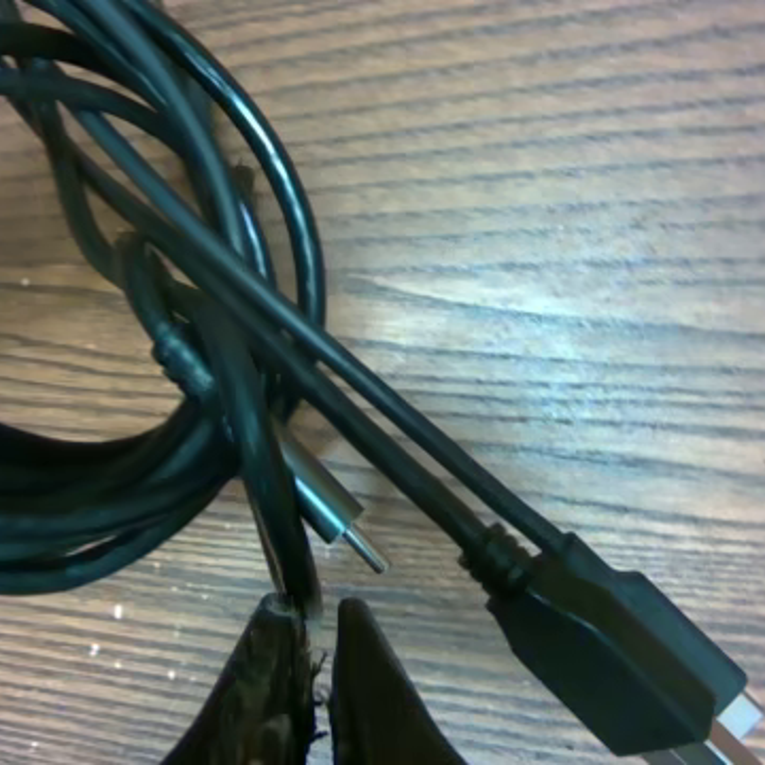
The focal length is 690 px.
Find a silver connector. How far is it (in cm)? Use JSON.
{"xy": [330, 508], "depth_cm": 11.7}
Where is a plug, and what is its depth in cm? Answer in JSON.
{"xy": [647, 681], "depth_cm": 9.5}
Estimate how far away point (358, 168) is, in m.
0.170
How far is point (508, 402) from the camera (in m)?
0.158
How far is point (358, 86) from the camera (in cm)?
17.3
